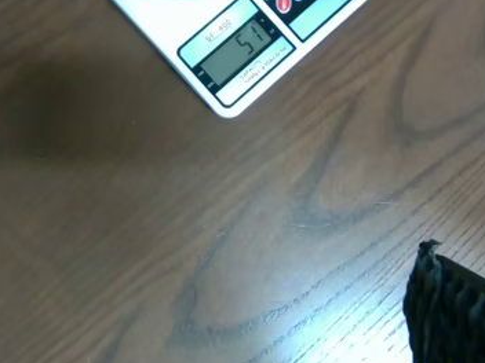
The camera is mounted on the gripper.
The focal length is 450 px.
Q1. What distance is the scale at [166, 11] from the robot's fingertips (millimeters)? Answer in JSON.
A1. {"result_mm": 250}

